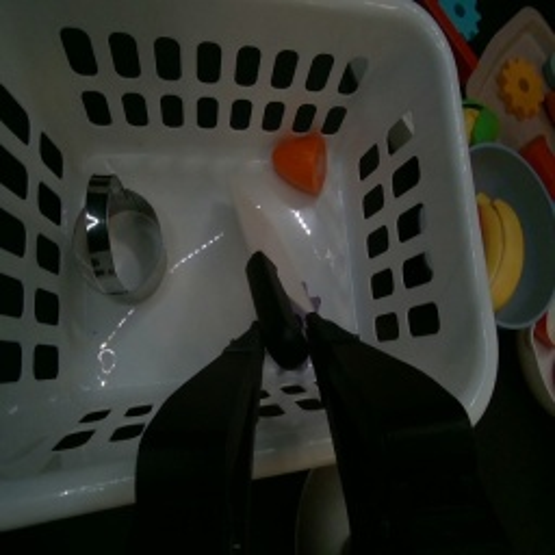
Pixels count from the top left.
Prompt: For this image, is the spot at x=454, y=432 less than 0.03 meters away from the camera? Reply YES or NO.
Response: NO

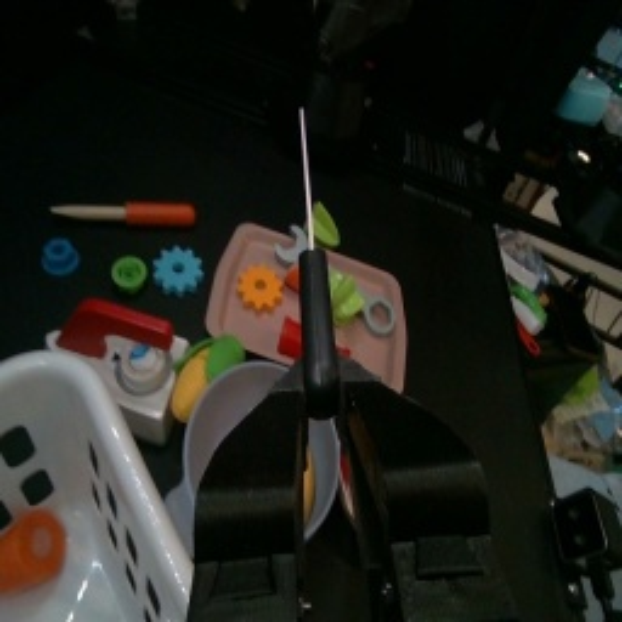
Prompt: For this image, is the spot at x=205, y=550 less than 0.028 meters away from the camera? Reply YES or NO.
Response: NO

